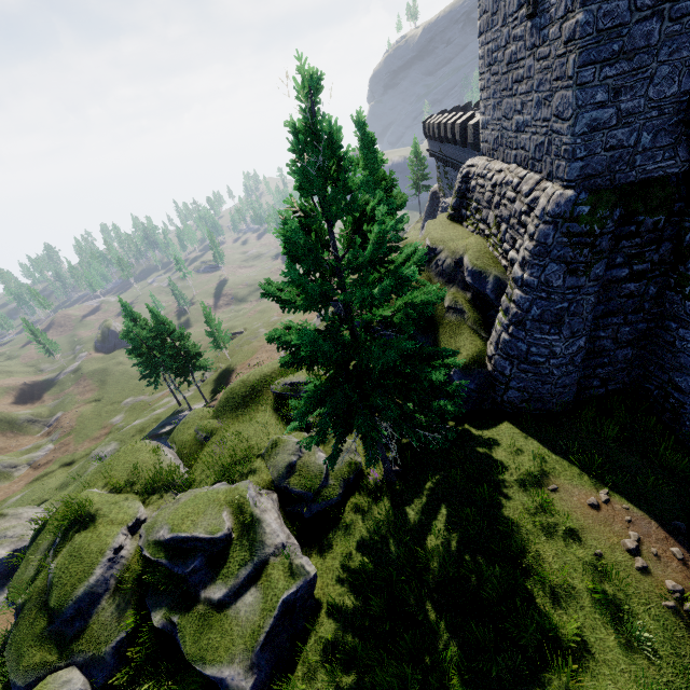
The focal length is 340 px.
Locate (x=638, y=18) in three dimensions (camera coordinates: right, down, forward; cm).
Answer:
(742, -824, 872)

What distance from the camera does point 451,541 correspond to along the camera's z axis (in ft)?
33.8

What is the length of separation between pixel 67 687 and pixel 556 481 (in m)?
15.0

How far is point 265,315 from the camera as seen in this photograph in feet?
248

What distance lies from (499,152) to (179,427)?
23195 mm

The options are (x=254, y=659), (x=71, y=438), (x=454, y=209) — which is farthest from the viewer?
(x=71, y=438)

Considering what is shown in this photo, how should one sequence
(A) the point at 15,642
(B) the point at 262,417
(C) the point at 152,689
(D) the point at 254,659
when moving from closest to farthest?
(D) the point at 254,659
(C) the point at 152,689
(A) the point at 15,642
(B) the point at 262,417

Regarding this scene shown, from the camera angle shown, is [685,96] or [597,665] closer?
[597,665]

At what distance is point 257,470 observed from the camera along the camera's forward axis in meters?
13.7

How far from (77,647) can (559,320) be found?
1787cm

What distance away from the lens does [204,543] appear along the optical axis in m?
10.7

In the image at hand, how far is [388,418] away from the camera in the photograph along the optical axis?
774 cm

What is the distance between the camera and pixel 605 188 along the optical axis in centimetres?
1078

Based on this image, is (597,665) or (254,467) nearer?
(597,665)

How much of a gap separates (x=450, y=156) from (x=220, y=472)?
1351 inches

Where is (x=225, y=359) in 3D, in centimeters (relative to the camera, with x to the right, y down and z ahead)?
(-2052, 251, 5944)

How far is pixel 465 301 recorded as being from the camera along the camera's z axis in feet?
54.4

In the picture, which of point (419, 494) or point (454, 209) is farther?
point (454, 209)

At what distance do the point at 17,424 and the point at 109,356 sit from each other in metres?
20.6

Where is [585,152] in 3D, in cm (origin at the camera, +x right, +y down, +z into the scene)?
(724, -578, 1036)

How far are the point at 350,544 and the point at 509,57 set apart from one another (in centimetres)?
1895

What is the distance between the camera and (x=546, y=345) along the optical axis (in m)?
12.3

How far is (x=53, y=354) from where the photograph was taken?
252 ft
